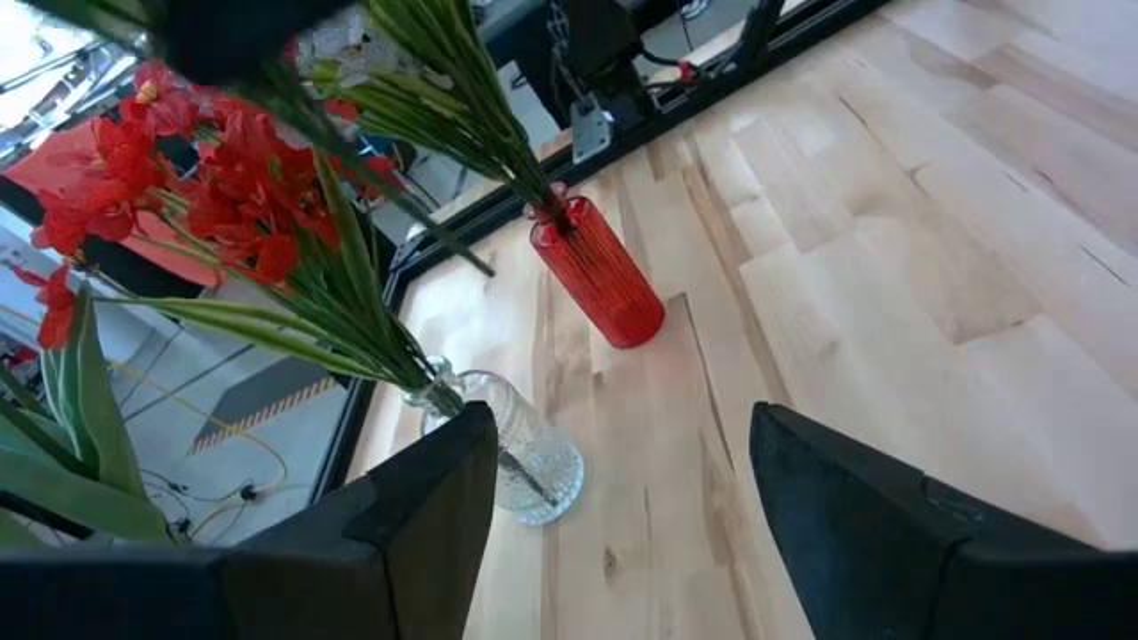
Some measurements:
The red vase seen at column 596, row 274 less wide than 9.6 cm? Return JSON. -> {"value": true}
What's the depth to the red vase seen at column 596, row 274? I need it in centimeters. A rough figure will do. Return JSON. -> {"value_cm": 41}
